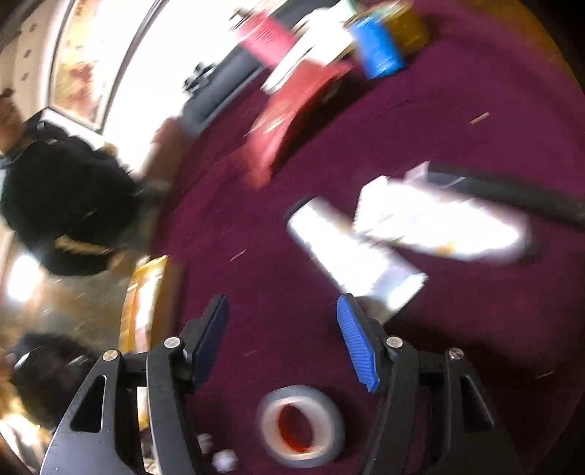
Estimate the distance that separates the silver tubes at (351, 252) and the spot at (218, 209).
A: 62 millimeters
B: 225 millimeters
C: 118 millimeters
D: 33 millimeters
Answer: B
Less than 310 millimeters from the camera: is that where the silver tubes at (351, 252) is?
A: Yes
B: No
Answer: A
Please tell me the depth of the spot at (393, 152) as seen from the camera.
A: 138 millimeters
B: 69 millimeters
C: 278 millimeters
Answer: A
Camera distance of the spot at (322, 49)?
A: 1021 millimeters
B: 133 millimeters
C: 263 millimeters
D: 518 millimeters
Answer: C
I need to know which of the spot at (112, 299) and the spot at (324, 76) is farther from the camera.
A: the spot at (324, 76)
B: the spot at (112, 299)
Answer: B
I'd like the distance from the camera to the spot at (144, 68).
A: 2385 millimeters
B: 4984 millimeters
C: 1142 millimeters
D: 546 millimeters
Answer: C
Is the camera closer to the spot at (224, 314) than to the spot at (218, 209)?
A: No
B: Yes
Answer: B
